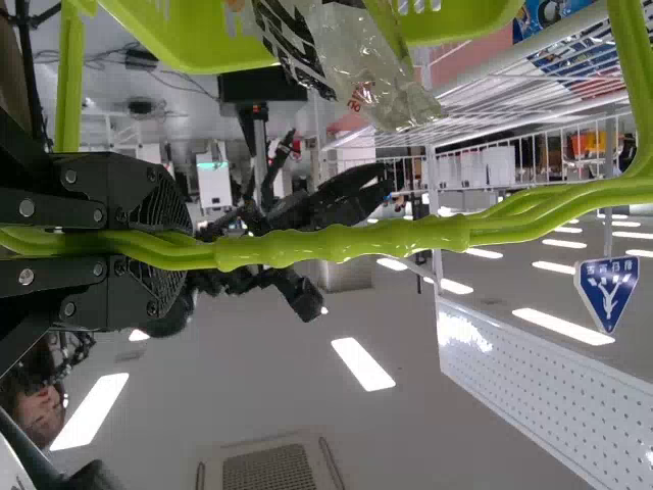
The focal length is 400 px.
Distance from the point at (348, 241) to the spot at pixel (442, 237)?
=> 1.4in
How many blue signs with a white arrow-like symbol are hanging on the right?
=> There is one.
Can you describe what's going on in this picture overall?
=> The view appears upside down, with a bright ceiling and its lights toward the bottom of the picture. A black gripper at the left is around a lime-green handle, with a green basket and a clear plastic package at the top. Behind it are a black robotic arm, white wire shelving and a white perforated panel.
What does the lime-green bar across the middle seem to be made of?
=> It seems to be made of smooth, shiny plastic.
